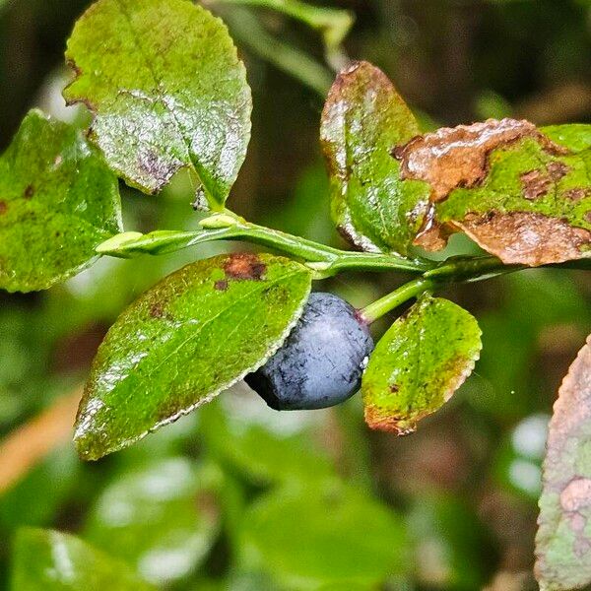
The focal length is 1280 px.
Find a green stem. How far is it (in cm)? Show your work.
Pixel: (262, 237)
Endpoints: (102, 243), (430, 264)
Size in pixels = sqrt((430 - 102)^2 + (264 - 243)^2) = 329 px
True size: about 1.9 cm
Depth = focal length * true size / size in pixels = 1280 * 1.9 / 329 = 7.4 cm
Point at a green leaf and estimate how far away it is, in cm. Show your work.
Pixel: (187, 345)
Endpoints: (75, 433), (295, 262)
Size in pixels = sqrt((295 - 75)^2 + (433 - 262)^2) = 279 px
True size: about 1.5 cm
Depth = focal length * true size / size in pixels = 1280 * 1.5 / 279 = 6.9 cm
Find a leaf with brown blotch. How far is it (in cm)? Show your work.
Pixel: (369, 161)
Endpoints: (356, 62), (385, 249)
Size in pixels = sqrt((385 - 356)^2 + (249 - 62)^2) = 189 px
True size: about 1.1 cm
Depth = focal length * true size / size in pixels = 1280 * 1.1 / 189 = 7.4 cm
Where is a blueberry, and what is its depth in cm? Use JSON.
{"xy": [316, 358], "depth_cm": 7.0}
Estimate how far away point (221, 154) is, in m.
0.07
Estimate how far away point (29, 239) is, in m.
0.07
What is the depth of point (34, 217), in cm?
7.6
